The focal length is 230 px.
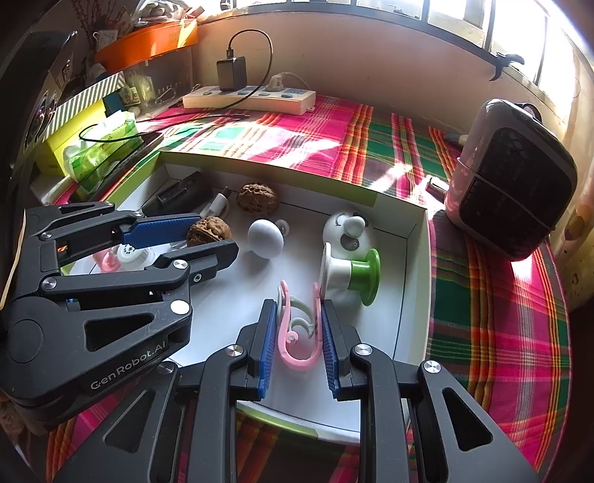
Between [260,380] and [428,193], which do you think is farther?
[428,193]

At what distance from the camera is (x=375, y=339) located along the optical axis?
121mm

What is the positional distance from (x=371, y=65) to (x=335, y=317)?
0.466 m

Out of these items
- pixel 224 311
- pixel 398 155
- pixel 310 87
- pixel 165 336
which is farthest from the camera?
pixel 310 87

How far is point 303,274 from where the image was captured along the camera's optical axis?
14.6 cm

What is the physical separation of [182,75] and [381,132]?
1.627ft

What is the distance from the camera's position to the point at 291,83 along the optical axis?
346 millimetres

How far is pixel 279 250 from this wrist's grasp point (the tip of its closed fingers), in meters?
0.040

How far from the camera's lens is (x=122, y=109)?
1.206 ft

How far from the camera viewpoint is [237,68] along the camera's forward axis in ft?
0.965

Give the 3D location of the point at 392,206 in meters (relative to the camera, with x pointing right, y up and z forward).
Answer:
(0.068, 0.030, 0.147)

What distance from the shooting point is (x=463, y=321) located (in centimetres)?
12.7

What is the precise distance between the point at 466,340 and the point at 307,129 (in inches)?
11.42

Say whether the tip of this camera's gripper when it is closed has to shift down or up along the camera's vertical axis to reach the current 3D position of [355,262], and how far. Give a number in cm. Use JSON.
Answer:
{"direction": "up", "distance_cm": 3.0}

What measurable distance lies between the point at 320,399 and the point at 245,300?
0.239 feet

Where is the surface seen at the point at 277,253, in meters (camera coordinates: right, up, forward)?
(-0.011, -0.003, 0.143)

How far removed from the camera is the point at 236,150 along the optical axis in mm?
234

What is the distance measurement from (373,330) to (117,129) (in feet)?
1.336

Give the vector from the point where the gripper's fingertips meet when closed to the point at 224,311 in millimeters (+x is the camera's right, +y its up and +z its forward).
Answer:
(-44, -1, 1)

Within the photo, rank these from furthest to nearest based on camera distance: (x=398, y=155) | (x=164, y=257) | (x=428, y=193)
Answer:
(x=398, y=155) > (x=428, y=193) > (x=164, y=257)

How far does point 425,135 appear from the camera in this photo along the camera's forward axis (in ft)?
1.004

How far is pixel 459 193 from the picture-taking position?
0.155m

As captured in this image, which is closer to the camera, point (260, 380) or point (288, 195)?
point (260, 380)

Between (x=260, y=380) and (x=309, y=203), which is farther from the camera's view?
(x=309, y=203)

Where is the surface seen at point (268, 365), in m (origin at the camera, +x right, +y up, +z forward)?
(-0.010, -0.045, 0.080)

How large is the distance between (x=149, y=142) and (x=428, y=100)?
1.611 ft

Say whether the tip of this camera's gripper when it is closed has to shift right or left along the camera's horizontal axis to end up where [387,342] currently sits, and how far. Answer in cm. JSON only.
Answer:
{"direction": "right", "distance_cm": 5.4}
